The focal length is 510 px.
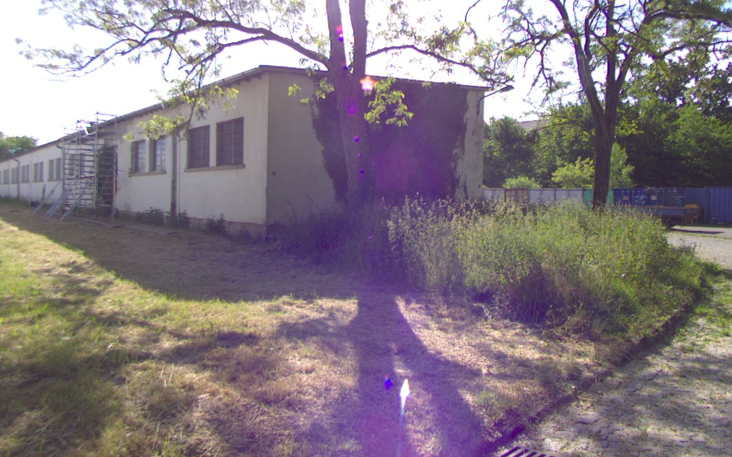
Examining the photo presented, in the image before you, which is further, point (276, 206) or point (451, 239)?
point (276, 206)

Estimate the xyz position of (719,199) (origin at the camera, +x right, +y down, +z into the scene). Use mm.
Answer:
(24452, -1963, 35171)

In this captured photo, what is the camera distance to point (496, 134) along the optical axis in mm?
67090

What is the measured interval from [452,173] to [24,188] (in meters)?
39.5

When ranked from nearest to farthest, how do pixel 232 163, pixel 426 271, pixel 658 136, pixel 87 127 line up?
pixel 426 271 < pixel 232 163 < pixel 87 127 < pixel 658 136

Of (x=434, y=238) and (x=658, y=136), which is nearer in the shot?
(x=434, y=238)

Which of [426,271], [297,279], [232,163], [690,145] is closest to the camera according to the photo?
[426,271]

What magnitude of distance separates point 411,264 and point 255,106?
7.62 m

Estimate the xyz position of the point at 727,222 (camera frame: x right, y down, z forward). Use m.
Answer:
(24.54, -0.42, 34.57)

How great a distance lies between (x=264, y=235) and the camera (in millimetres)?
13547

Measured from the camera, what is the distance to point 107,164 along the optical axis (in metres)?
23.9

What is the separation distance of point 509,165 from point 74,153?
179 feet

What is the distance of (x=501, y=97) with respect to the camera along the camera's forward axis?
38.6 feet

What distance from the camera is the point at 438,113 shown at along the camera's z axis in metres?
17.8

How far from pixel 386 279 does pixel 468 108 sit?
12.3 m

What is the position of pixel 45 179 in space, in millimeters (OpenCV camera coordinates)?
(-22726, -3359, 35633)

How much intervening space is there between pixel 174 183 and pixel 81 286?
11.7 m

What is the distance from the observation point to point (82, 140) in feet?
80.7

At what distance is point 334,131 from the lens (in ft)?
48.2

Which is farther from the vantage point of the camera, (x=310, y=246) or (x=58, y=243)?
(x=58, y=243)

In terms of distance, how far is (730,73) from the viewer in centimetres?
7589

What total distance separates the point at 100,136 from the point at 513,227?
20470mm

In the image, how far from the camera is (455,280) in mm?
7482
